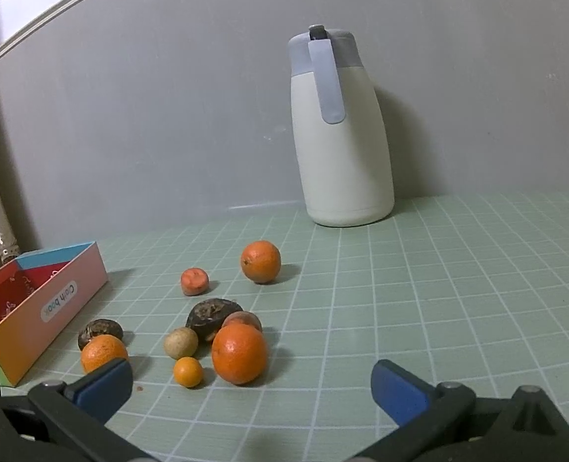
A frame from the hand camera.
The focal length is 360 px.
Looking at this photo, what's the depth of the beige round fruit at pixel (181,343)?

around 26.0 centimeters

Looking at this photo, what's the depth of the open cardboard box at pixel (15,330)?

around 26.9 centimeters

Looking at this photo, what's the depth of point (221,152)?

around 63.8 centimeters

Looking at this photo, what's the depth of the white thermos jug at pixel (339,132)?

around 44.9 centimeters

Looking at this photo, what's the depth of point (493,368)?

around 19.7 centimeters

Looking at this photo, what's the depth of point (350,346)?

around 25.4 centimeters

